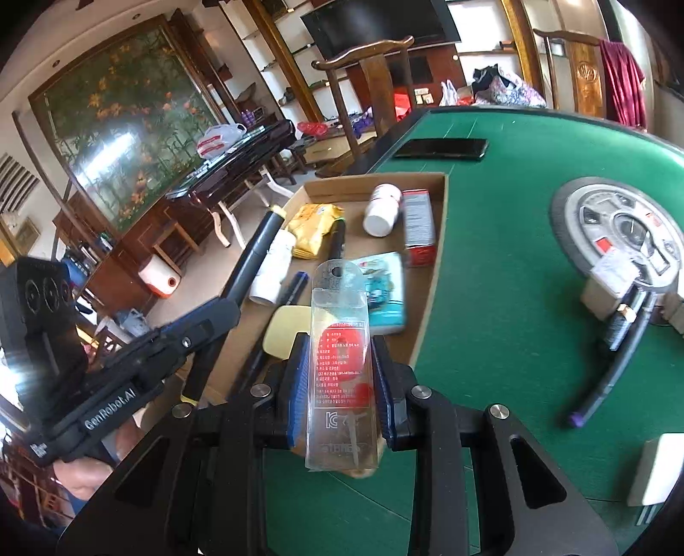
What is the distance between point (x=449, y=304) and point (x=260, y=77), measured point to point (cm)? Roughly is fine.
326
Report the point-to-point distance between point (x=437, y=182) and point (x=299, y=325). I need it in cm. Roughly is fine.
21
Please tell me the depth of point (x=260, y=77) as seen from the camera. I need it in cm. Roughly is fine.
227
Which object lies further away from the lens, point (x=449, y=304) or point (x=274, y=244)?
point (x=274, y=244)
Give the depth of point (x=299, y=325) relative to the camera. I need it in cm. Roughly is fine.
20
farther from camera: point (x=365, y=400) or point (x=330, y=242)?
point (x=330, y=242)
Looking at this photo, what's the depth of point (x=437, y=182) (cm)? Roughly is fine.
27
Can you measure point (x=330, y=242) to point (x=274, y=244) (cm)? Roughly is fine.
6
